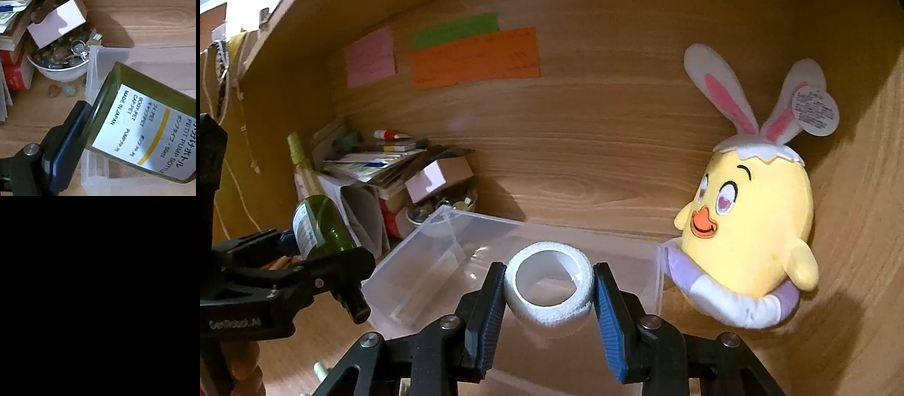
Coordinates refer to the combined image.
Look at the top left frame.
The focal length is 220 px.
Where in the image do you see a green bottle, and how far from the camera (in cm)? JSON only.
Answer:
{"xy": [153, 124], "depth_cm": 8.0}

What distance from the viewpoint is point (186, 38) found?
36.6 centimetres

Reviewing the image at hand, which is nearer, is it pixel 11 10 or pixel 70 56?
pixel 11 10

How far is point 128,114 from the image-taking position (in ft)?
0.261

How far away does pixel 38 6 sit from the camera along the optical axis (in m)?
0.262

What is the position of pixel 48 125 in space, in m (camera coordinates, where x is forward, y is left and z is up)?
(0.290, 0.066, -0.038)

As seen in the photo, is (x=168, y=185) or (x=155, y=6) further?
(x=155, y=6)

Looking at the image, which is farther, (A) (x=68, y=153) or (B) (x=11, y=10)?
(B) (x=11, y=10)

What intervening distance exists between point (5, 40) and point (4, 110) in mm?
95

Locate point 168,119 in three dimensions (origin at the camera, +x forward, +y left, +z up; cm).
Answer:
(8.0, -2.6, -0.9)

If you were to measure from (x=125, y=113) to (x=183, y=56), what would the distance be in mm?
214

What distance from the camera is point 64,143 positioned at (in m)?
0.084

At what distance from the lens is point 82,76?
337 millimetres

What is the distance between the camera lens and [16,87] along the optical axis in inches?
11.90

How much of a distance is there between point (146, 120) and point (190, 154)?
0.074 feet

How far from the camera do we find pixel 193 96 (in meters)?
0.307

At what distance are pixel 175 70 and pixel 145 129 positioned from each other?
8.93 inches

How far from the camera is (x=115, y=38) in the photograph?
1.204ft
